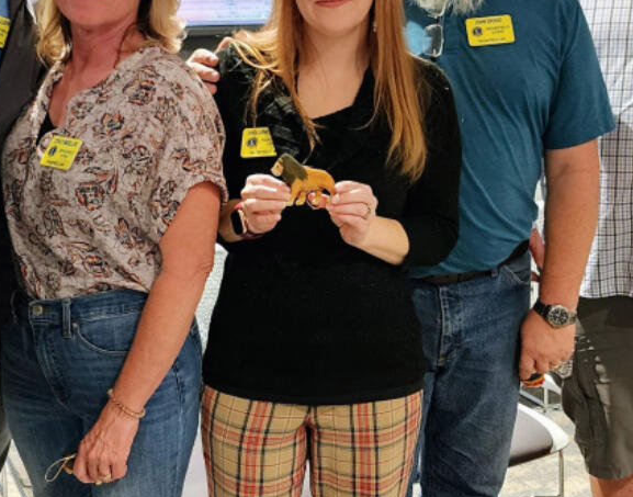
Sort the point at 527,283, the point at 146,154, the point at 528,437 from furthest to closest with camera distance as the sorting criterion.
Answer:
the point at 528,437 > the point at 527,283 > the point at 146,154

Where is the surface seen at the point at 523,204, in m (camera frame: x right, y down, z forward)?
(0.41, -0.09, 2.08)

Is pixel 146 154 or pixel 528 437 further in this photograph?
pixel 528 437

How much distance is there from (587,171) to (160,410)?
97 cm

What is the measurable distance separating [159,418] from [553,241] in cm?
89

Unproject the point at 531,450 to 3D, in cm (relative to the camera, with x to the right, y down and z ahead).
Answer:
(52, 49, 258)

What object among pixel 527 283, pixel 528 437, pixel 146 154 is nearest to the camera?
pixel 146 154

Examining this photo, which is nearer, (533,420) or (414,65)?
(414,65)

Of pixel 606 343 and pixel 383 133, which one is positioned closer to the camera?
pixel 383 133

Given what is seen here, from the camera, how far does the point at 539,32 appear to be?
202 cm

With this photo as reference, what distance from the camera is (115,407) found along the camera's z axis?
65.6 inches

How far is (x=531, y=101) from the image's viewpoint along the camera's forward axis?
2012 millimetres

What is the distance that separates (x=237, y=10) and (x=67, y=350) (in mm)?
5605

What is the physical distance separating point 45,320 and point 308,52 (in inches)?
25.5

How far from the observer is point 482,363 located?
2.11 meters

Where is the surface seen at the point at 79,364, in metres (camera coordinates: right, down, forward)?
(-0.39, 0.19, 1.70)

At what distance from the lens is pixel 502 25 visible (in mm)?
2002

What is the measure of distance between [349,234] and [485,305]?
489 mm

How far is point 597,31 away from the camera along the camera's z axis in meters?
2.35

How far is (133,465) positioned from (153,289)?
30 centimetres

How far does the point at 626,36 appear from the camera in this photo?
232 cm

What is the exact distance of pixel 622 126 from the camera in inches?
91.8

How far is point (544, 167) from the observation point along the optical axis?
217cm
